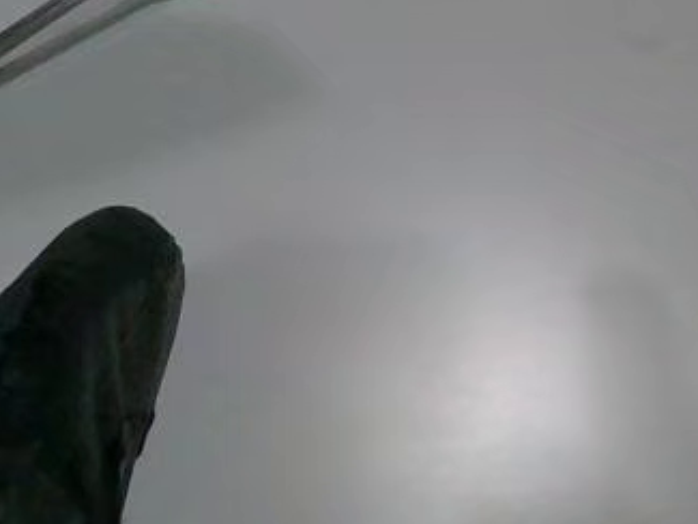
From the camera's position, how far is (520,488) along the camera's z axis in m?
0.137

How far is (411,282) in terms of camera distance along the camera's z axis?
16.3 centimetres

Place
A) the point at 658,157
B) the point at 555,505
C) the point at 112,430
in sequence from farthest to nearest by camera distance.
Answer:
the point at 658,157, the point at 555,505, the point at 112,430

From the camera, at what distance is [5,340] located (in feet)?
0.237

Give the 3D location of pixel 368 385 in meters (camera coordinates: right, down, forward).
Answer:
(0.004, 0.021, 0.151)

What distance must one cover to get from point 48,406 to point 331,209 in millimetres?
109

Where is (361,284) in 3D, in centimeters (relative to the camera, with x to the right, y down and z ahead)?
(0.3, 0.4, 16.4)

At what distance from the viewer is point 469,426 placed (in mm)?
144

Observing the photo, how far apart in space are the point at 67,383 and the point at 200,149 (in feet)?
0.401

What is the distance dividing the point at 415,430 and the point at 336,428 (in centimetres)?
1.3

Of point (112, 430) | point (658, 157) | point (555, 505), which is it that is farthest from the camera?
point (658, 157)

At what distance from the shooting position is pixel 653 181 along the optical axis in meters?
0.173

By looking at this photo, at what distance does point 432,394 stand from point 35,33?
0.144 metres

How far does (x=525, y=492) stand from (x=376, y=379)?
3.1 centimetres

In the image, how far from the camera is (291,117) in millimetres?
195

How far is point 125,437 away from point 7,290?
0.018 m

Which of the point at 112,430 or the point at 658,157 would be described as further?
the point at 658,157

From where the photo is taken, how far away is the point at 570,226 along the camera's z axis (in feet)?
0.549

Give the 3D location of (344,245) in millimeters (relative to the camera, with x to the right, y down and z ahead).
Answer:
(-1, -3, 170)

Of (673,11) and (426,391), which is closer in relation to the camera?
(426,391)

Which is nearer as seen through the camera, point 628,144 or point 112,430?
point 112,430

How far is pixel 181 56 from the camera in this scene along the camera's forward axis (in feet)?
0.698

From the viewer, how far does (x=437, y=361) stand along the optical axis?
15.2 cm
